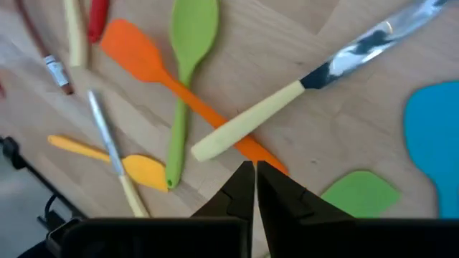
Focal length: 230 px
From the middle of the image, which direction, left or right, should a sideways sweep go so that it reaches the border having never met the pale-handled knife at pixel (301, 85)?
left

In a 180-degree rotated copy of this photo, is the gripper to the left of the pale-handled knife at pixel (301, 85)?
no

